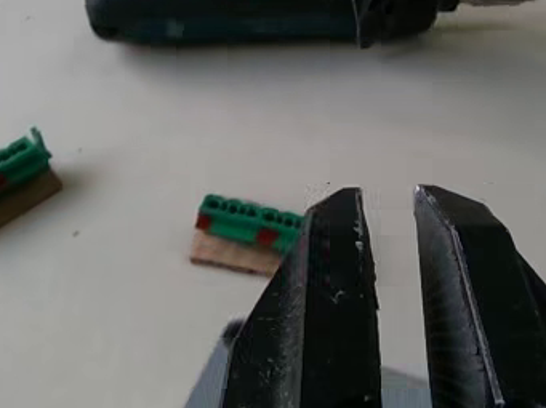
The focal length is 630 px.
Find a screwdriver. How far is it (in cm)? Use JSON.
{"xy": [175, 5], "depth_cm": 30.0}
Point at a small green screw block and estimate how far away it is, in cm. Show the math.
Position in the image: (228, 218)
Opposite edges: (244, 242), (254, 203)
Span in pixels = sqrt((254 - 244)**2 + (242 - 203)**2) = 40 px
Actual span ~ 1.4 cm
Distance from the camera = focal length * actual span / span in pixels = 630 * 1.4 / 40 = 22.1 cm
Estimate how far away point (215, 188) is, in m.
0.254
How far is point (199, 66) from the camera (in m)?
0.311
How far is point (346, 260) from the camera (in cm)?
7.4
